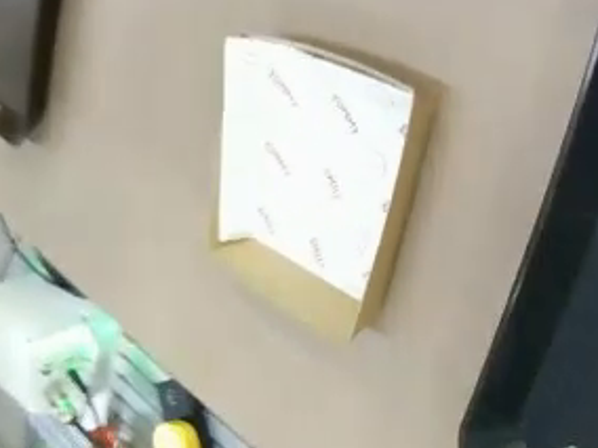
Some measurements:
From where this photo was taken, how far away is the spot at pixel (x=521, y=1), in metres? 0.343 m.
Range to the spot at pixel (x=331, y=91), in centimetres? 41.7 cm.
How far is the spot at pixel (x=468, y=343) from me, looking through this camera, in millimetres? 387 mm.
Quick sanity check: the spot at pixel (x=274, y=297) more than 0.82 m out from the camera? Nope.
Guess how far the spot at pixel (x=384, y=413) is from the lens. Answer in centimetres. 43.3 cm.
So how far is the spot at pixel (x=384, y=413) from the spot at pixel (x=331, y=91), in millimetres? 187 mm.
